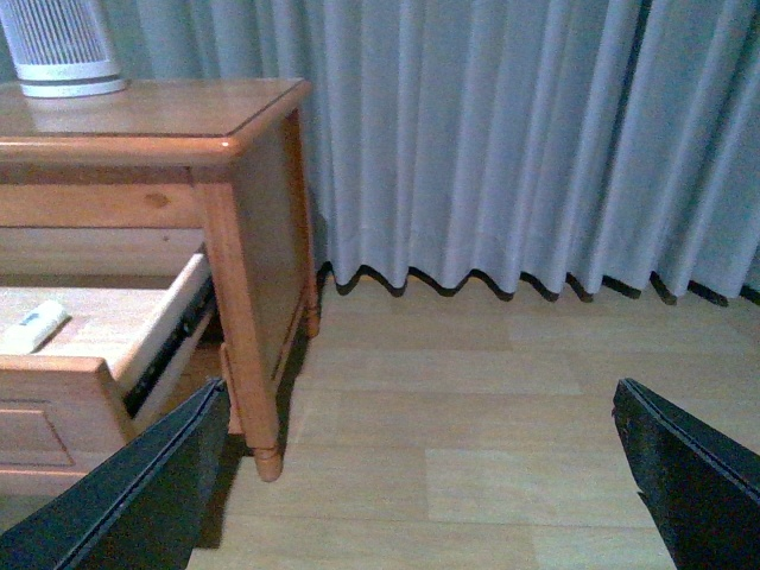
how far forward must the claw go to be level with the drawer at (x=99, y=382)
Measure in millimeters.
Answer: 155 millimeters
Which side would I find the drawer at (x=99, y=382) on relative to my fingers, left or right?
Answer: Left
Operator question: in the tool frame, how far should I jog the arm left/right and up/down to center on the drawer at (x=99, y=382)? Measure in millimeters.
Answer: Left: 189 millimeters, down: 132 millimeters
